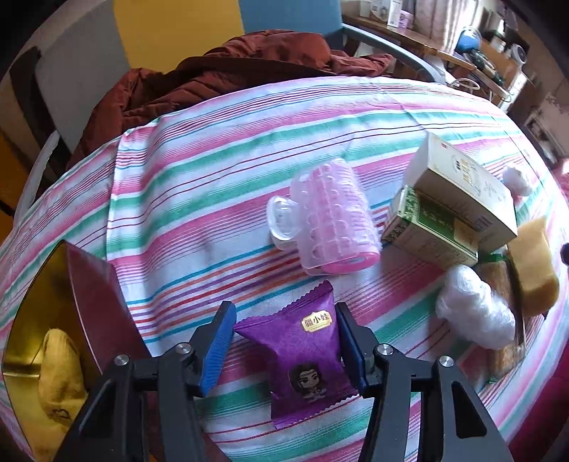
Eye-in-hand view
What's the distance to the point at (368, 143) from the camera position?
180 mm
What's the distance to the point at (362, 407) from the camera position?
101 mm
What's the distance to the point at (277, 310) from the camera position?
126 mm
